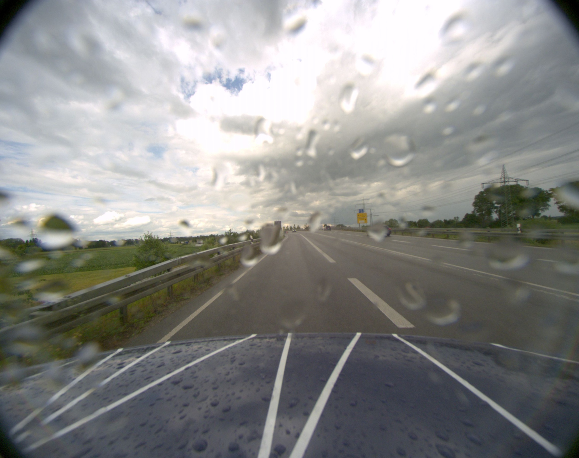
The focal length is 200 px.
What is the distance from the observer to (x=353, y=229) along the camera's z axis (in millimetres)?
50936

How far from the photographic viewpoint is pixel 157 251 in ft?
55.7

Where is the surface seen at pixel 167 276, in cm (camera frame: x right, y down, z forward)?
(-299, 110, 495)

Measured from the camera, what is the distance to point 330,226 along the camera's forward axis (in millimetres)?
64771

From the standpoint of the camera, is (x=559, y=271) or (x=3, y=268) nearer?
(x=559, y=271)

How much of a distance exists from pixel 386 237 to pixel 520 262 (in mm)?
15587

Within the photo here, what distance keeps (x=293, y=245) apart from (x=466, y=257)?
45.6 ft

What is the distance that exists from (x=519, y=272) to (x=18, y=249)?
16.6m

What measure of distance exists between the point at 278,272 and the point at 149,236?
1439 cm

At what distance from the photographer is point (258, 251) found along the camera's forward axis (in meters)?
15.1

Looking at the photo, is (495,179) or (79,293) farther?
(495,179)

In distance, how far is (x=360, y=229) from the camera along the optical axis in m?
44.6

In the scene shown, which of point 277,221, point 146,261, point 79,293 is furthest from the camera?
point 277,221

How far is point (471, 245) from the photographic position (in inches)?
532

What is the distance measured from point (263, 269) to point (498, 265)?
29.7 ft

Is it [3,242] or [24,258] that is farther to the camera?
[3,242]

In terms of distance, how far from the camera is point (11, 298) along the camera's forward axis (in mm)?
7242

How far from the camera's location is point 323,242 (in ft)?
73.6

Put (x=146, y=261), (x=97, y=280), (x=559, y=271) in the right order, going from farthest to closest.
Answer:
(x=97, y=280) → (x=146, y=261) → (x=559, y=271)

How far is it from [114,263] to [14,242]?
56.1 metres

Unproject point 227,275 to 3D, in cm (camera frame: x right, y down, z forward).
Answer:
(-247, 172, 789)

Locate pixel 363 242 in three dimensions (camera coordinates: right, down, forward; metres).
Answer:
(7.14, 1.06, 19.86)

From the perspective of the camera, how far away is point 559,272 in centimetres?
620
